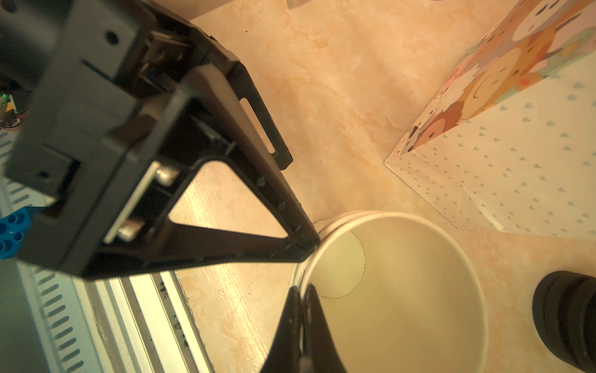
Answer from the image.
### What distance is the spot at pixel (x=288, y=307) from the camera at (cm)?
7.8

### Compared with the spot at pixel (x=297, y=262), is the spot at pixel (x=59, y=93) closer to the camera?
yes

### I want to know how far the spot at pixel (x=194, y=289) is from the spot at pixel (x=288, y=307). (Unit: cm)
19.2

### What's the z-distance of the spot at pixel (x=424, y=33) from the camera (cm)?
28.8

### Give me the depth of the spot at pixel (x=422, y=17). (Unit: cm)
29.2

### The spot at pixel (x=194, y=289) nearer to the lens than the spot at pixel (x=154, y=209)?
no

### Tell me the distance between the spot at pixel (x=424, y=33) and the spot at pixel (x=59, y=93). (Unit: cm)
36.9

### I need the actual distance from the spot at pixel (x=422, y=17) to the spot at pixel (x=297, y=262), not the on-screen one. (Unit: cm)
35.8

